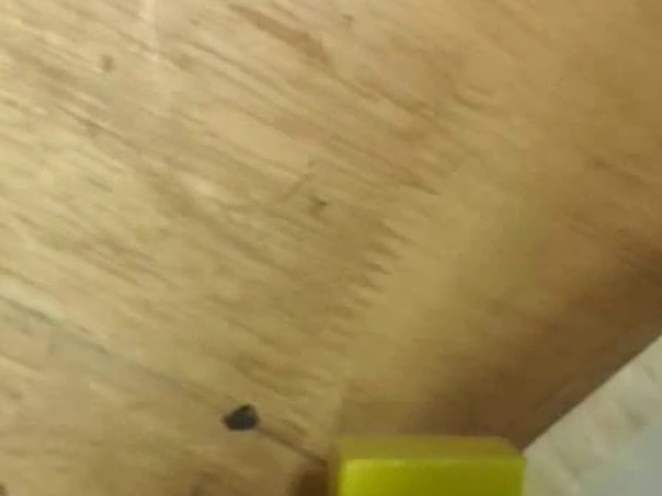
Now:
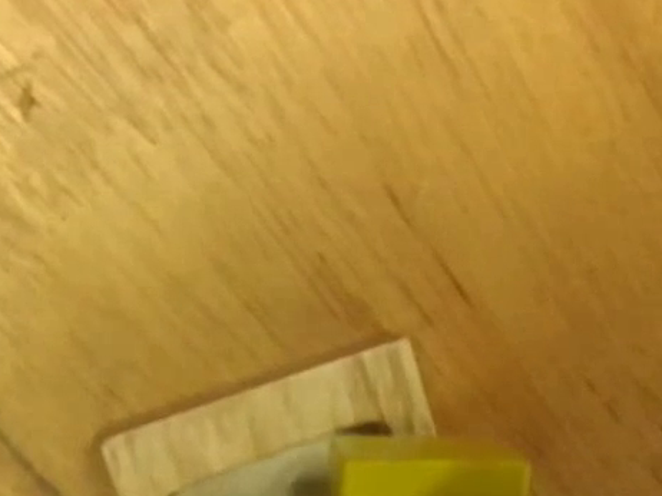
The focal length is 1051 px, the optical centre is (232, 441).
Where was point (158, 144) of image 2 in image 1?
[440, 193]
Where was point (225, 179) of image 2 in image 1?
[510, 198]
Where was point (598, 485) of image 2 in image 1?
out of view
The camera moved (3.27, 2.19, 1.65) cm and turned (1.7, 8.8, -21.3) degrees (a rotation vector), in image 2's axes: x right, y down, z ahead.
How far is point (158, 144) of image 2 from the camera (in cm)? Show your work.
In image 1: (440, 193)
Lens distortion: small
Without the rotation = (440, 193) rotated by (-1.7, -8.8, 21.3) degrees = (346, 291)
Disparity in x = 346 − 158 = 188 px
Pixels from centre = 346 − 232 = 114 px
Depth = (focal length × move right − pixels from centre × move ahead) ÷ disparity = (1051 × 3.27 − 114 × 1.65) ÷ 188 = (3436.77 − 188.1) ÷ 188 = 3248.67 ÷ 188 = 17.3 cm
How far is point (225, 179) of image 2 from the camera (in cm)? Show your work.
In image 1: (510, 198)
Lens distortion: small
Without the rotation = (510, 198) rotated by (-1.7, -8.8, 21.3) degrees = (406, 321)
Disparity in x = 406 − 225 = 181 px
Pixels from centre = 406 − 232 = 174 px
Depth = (focal length × move right − pixels from centre × move ahead) ÷ disparity = (1051 × 3.27 − 174 × 1.65) ÷ 181 = (3436.77 − 287.1) ÷ 181 = 3149.67 ÷ 181 = 17.4 cm
